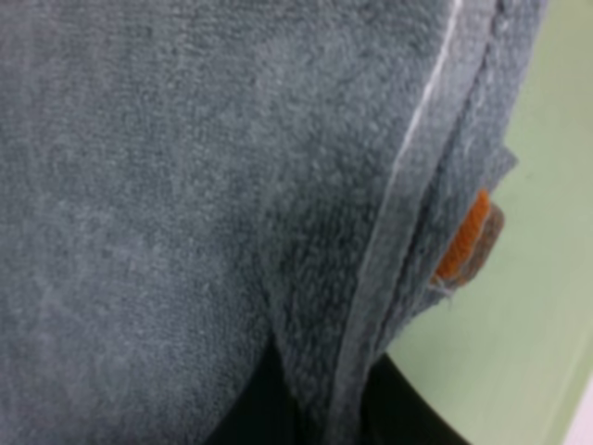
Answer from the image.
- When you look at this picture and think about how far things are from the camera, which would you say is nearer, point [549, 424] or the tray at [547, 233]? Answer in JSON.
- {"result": "tray at [547, 233]"}
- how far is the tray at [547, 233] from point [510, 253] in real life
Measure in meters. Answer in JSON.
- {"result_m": 0.03}
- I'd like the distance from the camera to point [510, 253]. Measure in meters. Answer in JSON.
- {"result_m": 0.32}
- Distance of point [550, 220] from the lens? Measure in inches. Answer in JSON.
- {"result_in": 13}
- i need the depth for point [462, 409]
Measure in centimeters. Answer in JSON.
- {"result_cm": 33}
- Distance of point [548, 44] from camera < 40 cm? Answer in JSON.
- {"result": true}
